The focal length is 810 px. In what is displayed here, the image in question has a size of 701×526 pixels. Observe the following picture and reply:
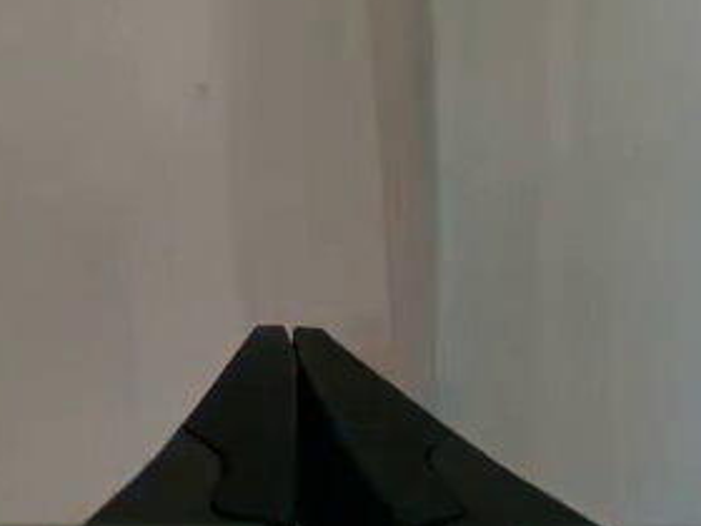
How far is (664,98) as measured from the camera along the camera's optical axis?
0.909 ft

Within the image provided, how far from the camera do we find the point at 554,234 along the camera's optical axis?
0.274 meters

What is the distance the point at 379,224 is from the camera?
10.23 inches

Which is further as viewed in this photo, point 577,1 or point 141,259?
point 577,1

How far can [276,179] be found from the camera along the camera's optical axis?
0.250m

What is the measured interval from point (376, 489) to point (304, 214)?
18.9 cm

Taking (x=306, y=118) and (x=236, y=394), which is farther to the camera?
(x=306, y=118)

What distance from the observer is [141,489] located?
63 mm

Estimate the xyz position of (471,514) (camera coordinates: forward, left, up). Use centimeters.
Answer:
(6.4, -0.9, -1.9)

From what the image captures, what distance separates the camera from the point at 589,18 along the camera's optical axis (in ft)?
0.878

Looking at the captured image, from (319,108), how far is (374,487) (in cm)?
19.3

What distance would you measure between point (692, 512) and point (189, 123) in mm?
213

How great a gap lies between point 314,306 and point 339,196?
0.116ft

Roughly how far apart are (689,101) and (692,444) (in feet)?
0.374

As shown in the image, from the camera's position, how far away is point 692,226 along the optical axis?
0.285 metres

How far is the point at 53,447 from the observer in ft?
0.801

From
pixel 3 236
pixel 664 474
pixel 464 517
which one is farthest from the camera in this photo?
pixel 664 474

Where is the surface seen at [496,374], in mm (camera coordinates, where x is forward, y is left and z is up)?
(276, -46, -36)

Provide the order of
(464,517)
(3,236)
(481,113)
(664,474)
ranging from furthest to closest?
(664,474)
(481,113)
(3,236)
(464,517)

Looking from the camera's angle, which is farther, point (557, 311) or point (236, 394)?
point (557, 311)

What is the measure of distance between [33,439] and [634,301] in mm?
198

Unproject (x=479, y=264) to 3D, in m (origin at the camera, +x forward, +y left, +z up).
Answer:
(0.269, -0.040, 0.000)

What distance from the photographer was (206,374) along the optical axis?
0.253 meters
